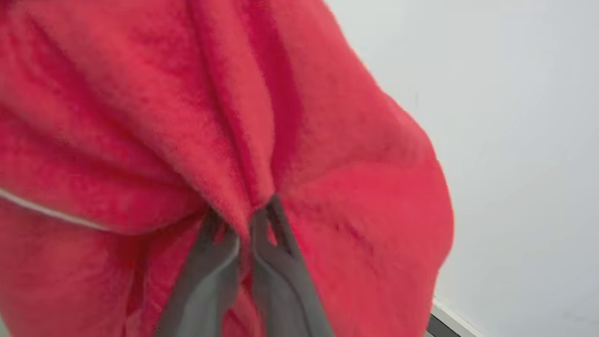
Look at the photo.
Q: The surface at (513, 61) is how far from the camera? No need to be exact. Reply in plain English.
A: Depth: 56 centimetres.
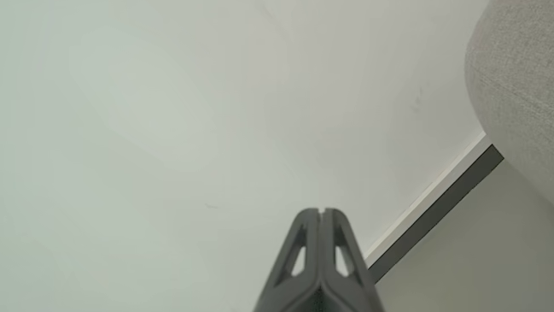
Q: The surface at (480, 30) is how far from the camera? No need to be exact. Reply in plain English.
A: Depth: 39 centimetres.
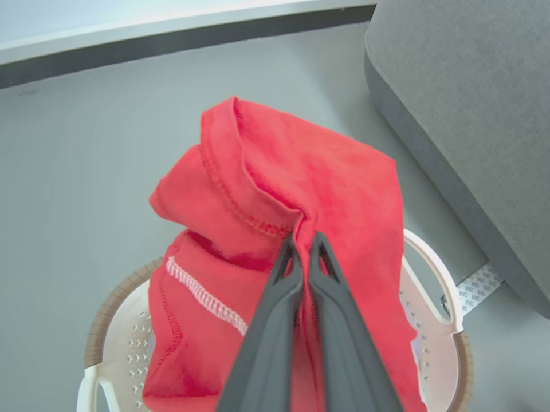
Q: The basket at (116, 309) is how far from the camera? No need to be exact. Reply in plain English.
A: Depth: 24 centimetres.
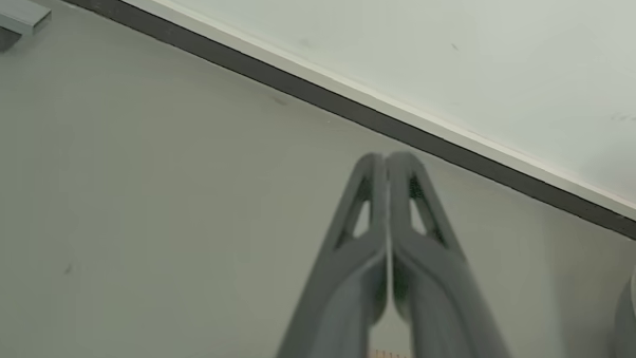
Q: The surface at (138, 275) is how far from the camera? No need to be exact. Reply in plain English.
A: Depth: 57 centimetres.
